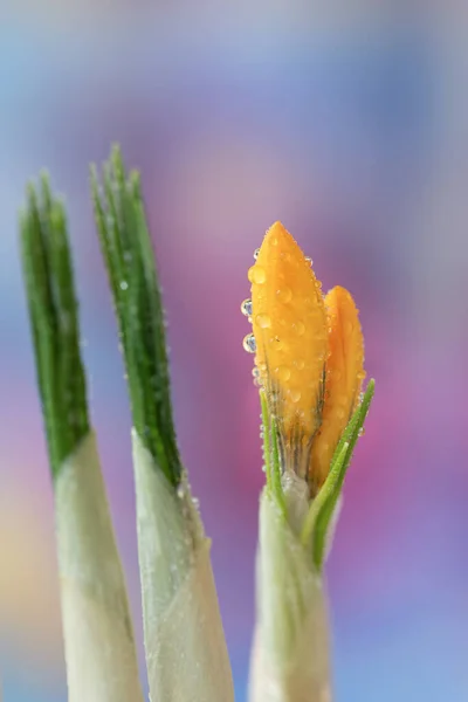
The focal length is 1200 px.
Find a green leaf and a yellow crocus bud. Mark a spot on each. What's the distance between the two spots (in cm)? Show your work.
Green leaf: at (138, 308), depth ≈ 10.8 cm
Yellow crocus bud: at (288, 342), depth ≈ 11.5 cm
Gap in the image plane ≈ 1.4 cm
Depth gap = 11.5 - 10.8 = 0.7 cm
Distance = √(gap in the image plane² + depth gap²) = √(1.4² + 0.7²) = 1.6 cm
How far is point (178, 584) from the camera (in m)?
0.116
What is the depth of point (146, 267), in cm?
10.8
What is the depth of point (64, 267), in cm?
10.4
